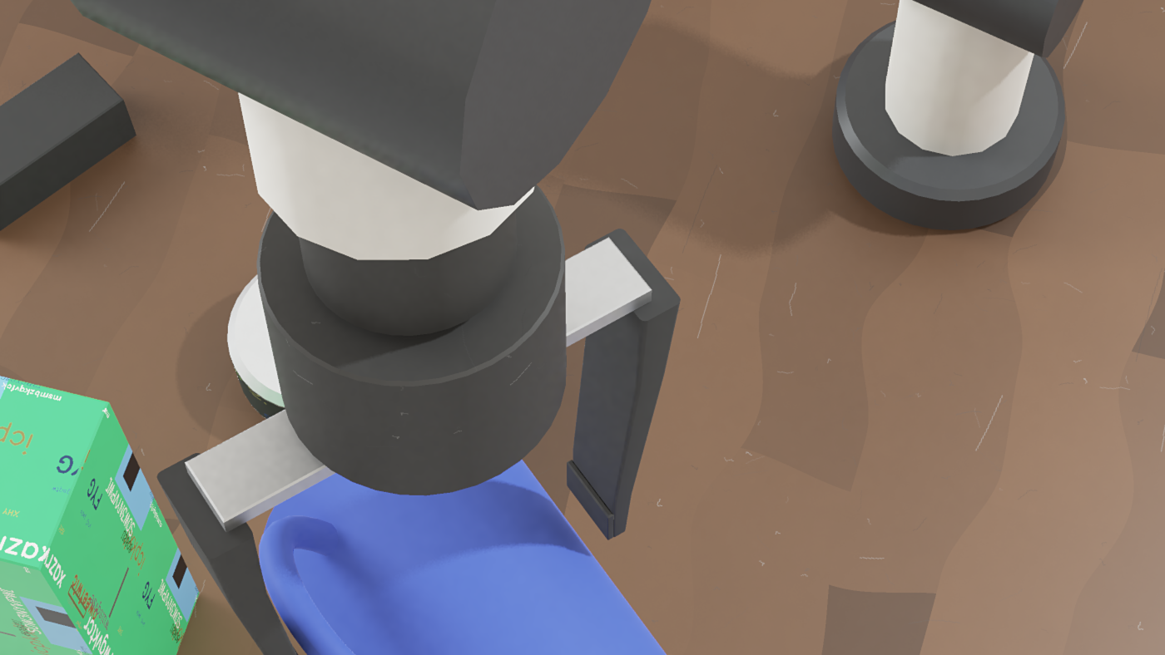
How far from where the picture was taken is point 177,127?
3.718 ft

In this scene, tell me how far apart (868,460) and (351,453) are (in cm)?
53.7

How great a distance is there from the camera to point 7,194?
1.090 meters

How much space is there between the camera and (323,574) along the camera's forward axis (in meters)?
0.675

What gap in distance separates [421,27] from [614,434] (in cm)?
26.7

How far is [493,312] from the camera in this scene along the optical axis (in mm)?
514

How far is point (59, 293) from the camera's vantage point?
3.575 feet

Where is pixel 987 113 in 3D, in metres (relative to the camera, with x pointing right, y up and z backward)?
(0.188, 0.099, -1.045)

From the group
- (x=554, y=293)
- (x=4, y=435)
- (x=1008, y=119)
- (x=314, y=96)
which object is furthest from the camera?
(x=1008, y=119)

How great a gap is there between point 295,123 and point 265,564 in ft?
0.762

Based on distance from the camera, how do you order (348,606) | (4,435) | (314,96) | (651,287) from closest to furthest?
1. (314,96)
2. (651,287)
3. (348,606)
4. (4,435)

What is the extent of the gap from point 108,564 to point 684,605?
265 mm

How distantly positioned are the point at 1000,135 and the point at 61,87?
0.457 meters

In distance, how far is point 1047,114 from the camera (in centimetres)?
108.4

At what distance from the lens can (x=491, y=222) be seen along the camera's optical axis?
472 mm

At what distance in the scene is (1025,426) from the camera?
3.427 feet

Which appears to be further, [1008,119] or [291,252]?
[1008,119]

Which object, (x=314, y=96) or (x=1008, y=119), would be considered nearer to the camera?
(x=314, y=96)

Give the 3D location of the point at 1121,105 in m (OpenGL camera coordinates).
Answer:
(0.270, 0.111, -1.127)

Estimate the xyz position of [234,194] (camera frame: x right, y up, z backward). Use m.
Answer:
(-0.172, 0.066, -1.114)

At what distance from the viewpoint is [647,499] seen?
1032 mm

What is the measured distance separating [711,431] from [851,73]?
0.634 ft
